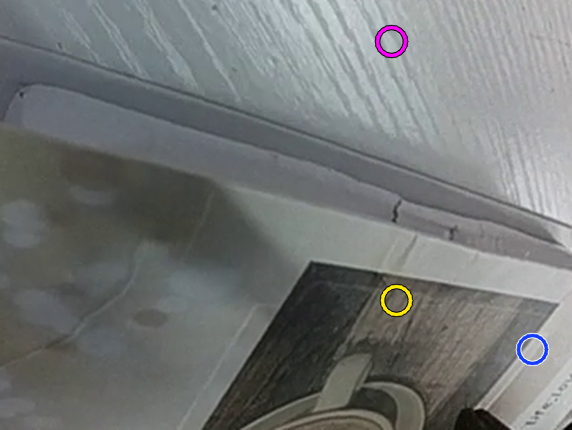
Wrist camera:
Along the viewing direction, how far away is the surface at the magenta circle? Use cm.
13.3
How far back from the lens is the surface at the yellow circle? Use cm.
12.4
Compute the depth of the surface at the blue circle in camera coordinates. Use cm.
16.7
